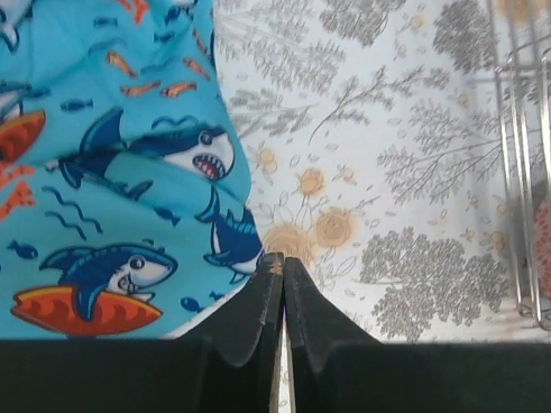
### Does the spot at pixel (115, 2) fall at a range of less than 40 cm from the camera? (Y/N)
Y.

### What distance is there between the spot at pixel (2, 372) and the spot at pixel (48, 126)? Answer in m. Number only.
0.249

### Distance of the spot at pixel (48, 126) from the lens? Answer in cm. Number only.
25.0

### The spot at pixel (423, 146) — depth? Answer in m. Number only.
0.348

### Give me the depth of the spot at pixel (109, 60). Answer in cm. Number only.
27.0

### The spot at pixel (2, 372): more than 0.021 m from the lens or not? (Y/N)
Y.

